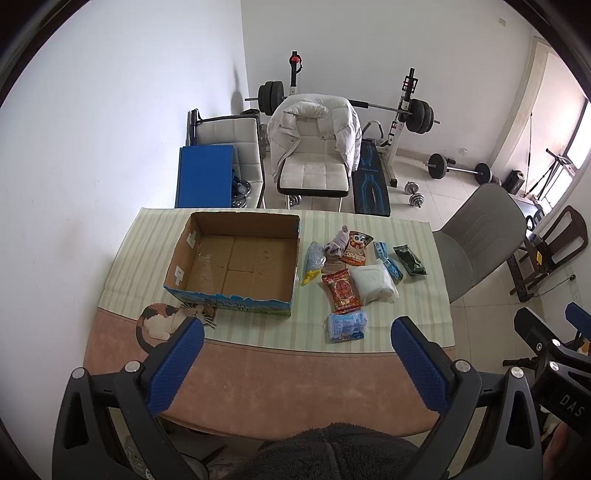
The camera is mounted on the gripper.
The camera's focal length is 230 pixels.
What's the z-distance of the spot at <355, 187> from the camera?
168cm
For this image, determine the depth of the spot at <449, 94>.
146cm
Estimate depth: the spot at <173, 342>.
9cm
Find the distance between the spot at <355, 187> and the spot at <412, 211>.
55cm
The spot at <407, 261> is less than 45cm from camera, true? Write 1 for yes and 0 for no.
0
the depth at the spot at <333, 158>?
142cm
